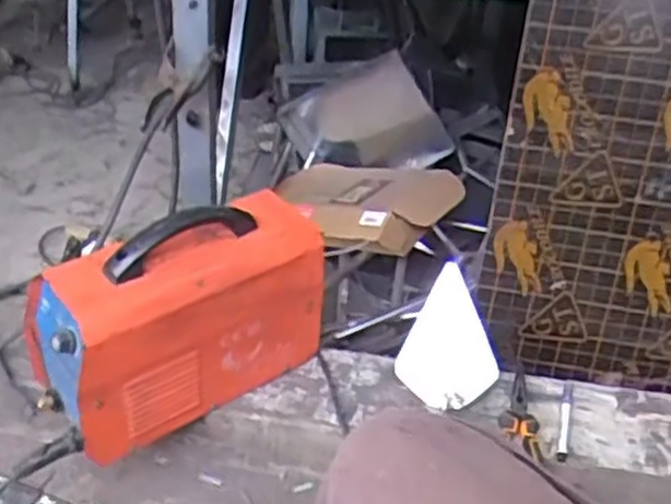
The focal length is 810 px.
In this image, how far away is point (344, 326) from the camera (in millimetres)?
1386

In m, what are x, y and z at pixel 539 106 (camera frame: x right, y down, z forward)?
(0.251, -0.179, 1.018)

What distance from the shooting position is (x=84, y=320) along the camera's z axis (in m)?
0.811

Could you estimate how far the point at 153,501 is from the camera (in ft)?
3.254

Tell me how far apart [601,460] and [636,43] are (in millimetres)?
492

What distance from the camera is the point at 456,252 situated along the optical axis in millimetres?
1651

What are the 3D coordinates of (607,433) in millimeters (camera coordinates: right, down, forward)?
(329, 220, 1003)

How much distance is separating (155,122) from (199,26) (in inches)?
5.54

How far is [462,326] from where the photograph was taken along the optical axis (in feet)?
3.374

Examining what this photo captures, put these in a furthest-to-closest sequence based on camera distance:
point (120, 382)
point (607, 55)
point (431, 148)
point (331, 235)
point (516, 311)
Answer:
point (431, 148) > point (331, 235) > point (516, 311) > point (607, 55) > point (120, 382)

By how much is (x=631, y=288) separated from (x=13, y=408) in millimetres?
828

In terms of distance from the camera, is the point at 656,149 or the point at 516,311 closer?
the point at 656,149

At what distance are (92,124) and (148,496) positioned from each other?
1.484 meters

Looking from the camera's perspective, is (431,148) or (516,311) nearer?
(516,311)

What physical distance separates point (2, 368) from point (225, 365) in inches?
11.14

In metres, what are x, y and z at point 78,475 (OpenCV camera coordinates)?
(-0.328, 0.284, 1.019)

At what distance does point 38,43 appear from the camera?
2472mm

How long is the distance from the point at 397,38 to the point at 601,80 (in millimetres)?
1023

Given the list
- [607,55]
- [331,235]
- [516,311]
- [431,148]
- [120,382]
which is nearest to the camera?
[120,382]

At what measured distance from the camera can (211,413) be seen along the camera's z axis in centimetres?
98.8

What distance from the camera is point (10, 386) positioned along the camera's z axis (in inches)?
38.76

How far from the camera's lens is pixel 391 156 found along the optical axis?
1830 mm

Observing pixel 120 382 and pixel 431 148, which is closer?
pixel 120 382
